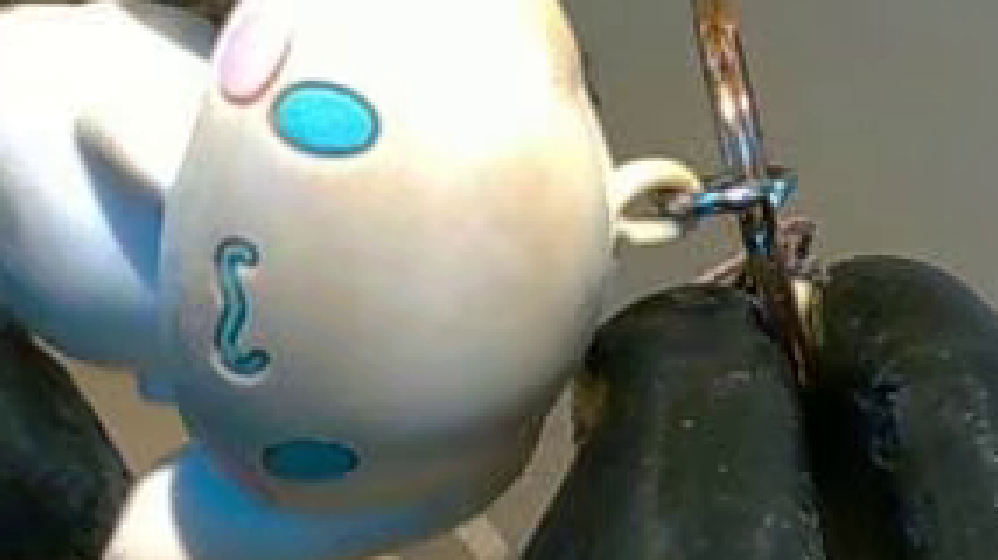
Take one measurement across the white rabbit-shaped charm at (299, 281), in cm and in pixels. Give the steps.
Actual size ≈ 4.9 cm
Opposite edges: (27, 5), (503, 488)
Size in pixels = √((503 − 27)² + (488 − 5)²) = 678 px
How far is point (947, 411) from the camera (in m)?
0.073
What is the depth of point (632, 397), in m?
0.081
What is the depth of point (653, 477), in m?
0.070
